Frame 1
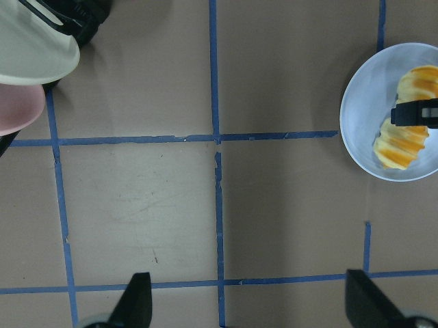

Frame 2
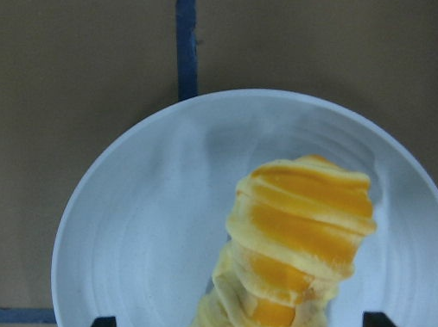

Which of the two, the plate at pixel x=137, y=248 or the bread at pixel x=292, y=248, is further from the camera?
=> the plate
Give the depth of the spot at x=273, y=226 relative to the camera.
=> 16.1 cm
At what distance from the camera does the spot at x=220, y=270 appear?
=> 17.9 cm
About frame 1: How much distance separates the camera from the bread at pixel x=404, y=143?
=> 46.1 cm
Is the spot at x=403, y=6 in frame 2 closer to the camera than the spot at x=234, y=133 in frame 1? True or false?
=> true
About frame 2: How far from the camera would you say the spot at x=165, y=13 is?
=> 19.9 cm
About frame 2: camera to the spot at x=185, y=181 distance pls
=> 20.9 cm
